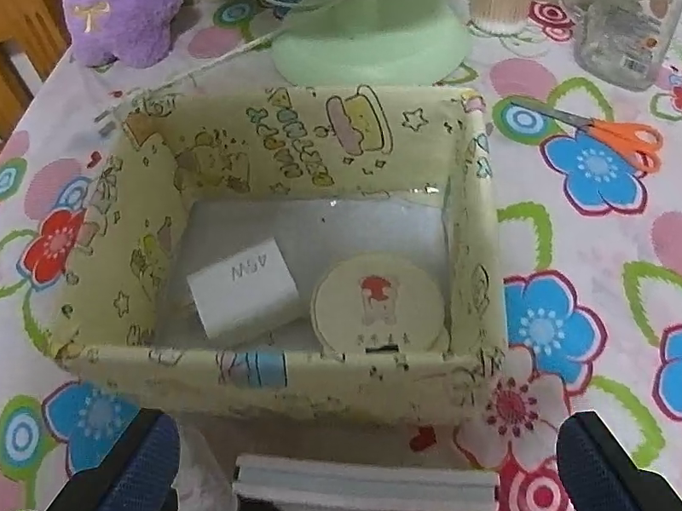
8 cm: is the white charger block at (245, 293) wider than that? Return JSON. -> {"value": false}
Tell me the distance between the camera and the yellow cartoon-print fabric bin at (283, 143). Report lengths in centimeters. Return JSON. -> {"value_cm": 29.2}
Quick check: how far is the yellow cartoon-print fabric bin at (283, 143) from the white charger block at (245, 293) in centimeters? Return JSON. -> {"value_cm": 8.8}
